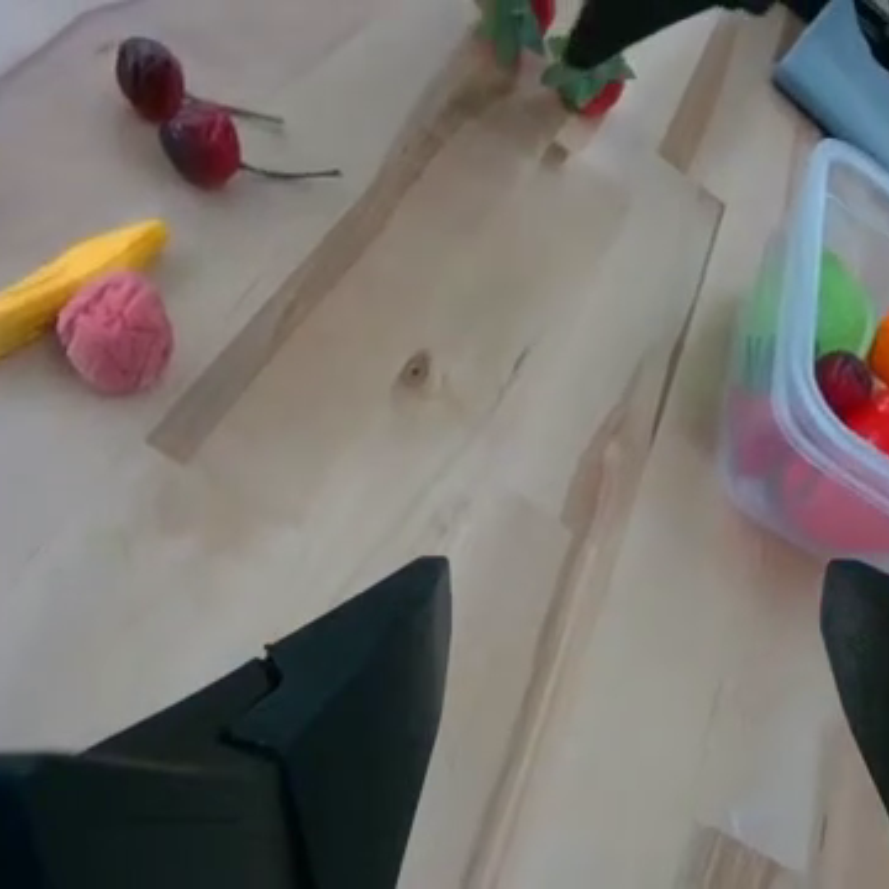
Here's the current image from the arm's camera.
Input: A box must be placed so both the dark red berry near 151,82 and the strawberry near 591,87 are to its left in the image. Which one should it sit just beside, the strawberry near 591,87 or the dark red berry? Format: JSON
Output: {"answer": "the strawberry"}
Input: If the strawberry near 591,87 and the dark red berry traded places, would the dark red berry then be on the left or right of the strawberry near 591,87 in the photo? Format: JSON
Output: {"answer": "right"}
